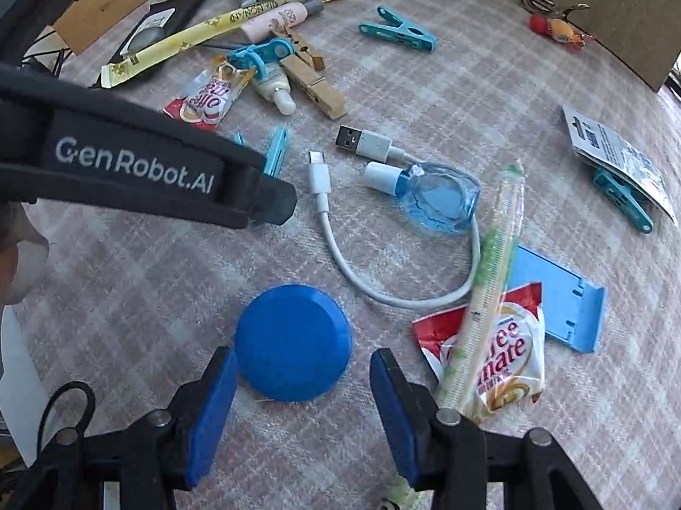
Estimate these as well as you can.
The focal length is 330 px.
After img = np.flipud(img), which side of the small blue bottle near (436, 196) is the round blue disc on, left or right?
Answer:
left
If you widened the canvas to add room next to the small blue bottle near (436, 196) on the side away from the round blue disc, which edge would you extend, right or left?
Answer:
right
